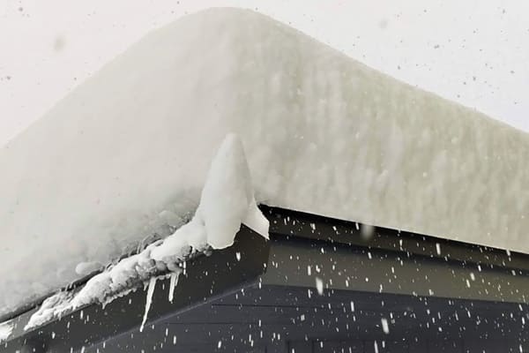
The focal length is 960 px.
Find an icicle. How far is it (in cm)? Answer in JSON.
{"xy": [148, 301], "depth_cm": 282.5}
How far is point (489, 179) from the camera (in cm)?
338.8
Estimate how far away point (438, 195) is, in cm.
313.2
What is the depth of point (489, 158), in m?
3.42
